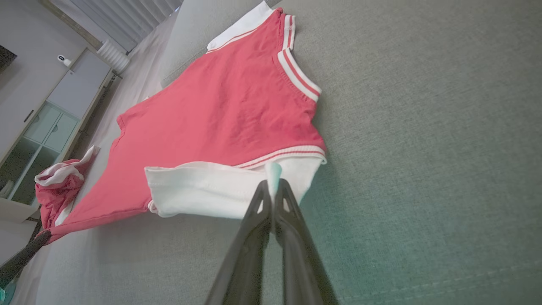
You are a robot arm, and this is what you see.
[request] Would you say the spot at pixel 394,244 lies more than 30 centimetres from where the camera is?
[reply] Nope.
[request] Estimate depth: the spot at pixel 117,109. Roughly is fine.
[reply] Around 213 centimetres.
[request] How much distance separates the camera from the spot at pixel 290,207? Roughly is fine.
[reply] Around 9 centimetres.
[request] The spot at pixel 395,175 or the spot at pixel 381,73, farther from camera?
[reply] The spot at pixel 381,73.
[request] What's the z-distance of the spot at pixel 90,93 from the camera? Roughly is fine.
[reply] Around 229 centimetres.
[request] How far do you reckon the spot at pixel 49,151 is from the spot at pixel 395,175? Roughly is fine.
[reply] Around 264 centimetres.
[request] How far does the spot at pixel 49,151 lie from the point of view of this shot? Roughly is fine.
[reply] Around 178 centimetres.
